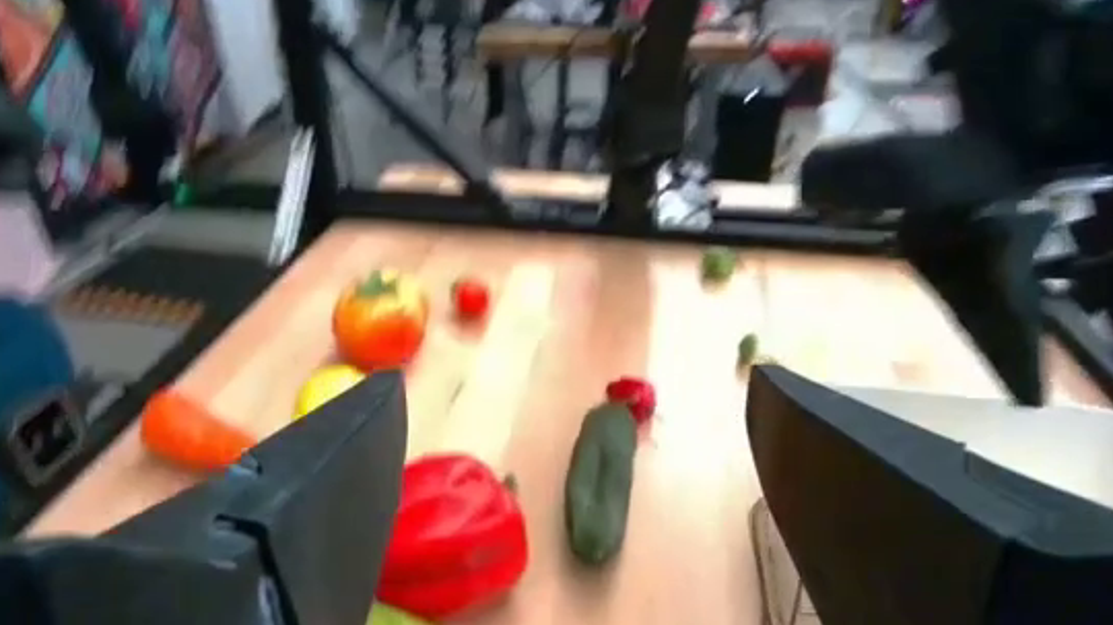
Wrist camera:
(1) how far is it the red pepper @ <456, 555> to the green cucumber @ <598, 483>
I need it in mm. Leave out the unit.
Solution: 104
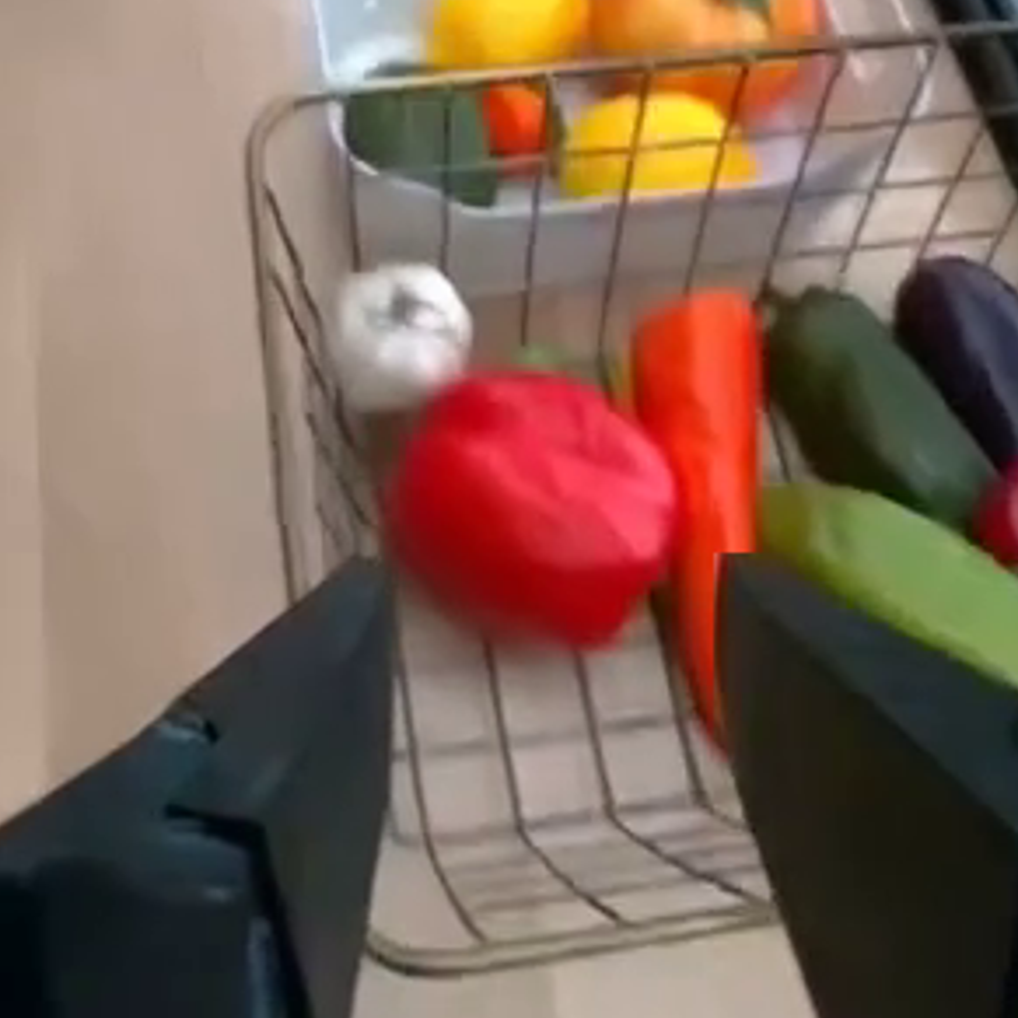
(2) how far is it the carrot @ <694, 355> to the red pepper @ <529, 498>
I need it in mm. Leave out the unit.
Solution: 83
